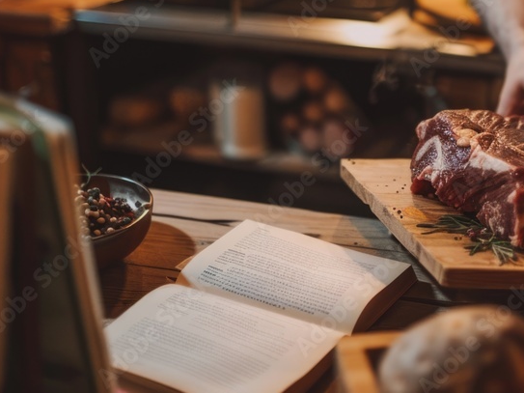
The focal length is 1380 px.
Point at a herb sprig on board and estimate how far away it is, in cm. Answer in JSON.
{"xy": [474, 236], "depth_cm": 121.9}
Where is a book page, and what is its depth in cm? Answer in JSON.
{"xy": [291, 274], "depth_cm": 119.6}
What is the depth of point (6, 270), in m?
0.896
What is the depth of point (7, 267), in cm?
89.6
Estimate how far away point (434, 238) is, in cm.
121.4
